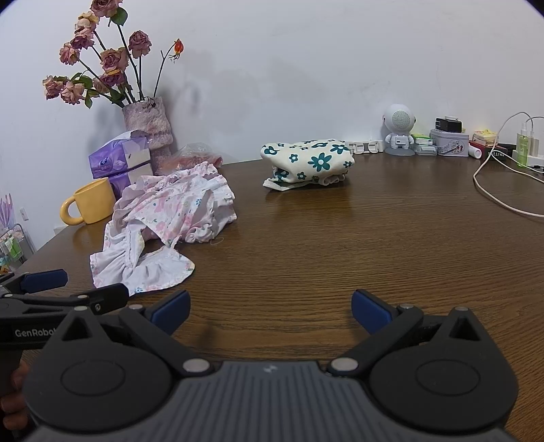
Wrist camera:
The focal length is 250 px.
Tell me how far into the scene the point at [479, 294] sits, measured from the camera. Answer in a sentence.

The estimated depth of the point at [479, 294] from the camera is 6.4 inches.

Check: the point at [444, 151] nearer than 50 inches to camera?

yes

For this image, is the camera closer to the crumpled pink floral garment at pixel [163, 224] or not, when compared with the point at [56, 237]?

yes

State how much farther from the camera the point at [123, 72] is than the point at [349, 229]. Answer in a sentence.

Along the optical axis, the point at [123, 72] lies beyond the point at [349, 229] by 6.7 inches.

